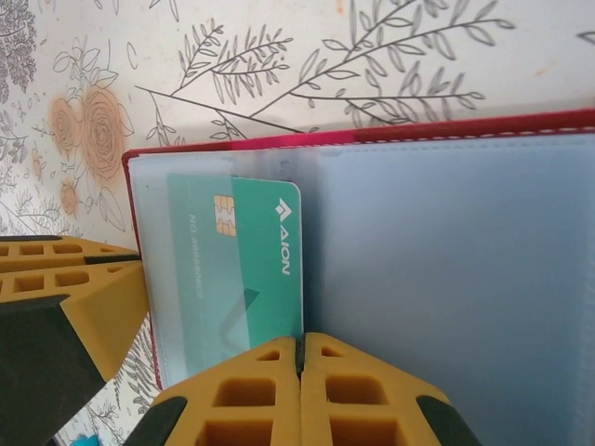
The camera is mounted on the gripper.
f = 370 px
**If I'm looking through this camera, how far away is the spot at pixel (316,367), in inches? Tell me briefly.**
The camera sees the spot at pixel (316,367) at a depth of 2.9 in.

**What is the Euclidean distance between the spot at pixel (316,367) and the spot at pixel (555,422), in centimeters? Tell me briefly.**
The spot at pixel (316,367) and the spot at pixel (555,422) are 4.8 cm apart.

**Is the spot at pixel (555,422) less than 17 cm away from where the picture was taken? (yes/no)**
yes

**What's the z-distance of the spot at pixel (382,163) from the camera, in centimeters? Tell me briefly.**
From the viewpoint of this photo, the spot at pixel (382,163) is 7.9 cm away.

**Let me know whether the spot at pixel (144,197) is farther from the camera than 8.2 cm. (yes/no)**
yes

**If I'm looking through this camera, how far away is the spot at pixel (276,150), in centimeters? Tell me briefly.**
The distance from the camera to the spot at pixel (276,150) is 9.7 cm.

